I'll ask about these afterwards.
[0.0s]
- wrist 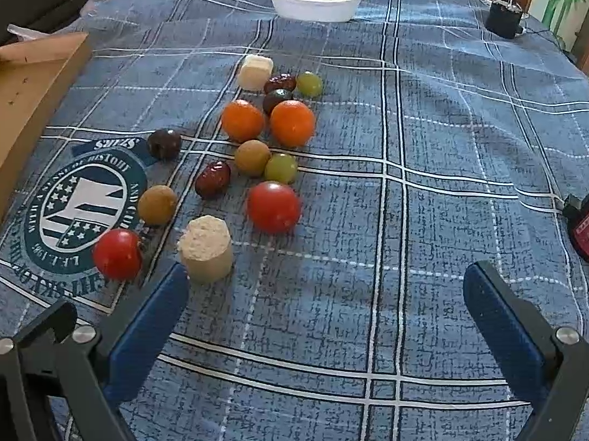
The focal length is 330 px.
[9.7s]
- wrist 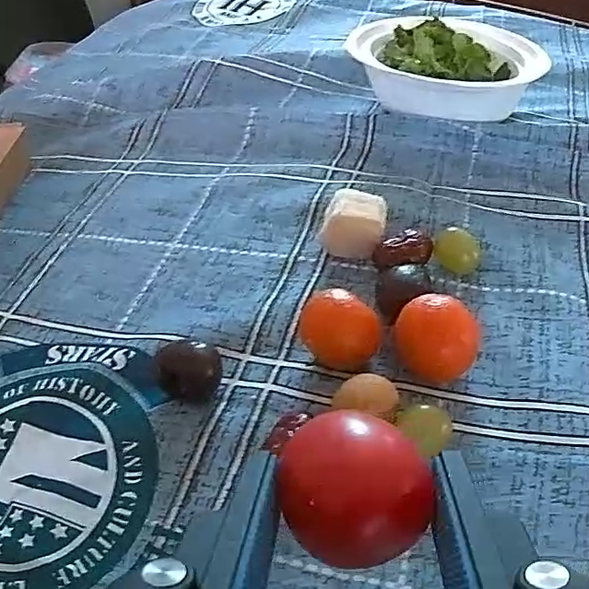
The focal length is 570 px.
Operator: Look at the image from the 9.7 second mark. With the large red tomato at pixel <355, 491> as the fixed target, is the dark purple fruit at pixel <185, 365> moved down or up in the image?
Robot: down
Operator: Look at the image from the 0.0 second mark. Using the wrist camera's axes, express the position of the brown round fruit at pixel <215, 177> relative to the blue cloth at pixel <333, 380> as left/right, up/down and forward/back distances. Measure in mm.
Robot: left: 78, then up: 103, then forward: 69
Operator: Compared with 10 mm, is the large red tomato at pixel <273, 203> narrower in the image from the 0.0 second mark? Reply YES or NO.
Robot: NO.
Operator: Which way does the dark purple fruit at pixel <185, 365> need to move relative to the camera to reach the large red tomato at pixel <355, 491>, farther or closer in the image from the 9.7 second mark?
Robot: closer
